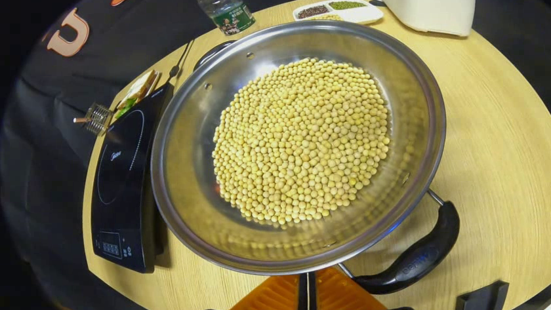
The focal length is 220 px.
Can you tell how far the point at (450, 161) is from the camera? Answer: It's 14.1 centimetres away.
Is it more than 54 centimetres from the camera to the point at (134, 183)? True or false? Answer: false
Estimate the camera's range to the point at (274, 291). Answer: It's roughly 9.0 centimetres from the lens.
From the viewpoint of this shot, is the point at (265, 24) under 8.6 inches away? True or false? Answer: false
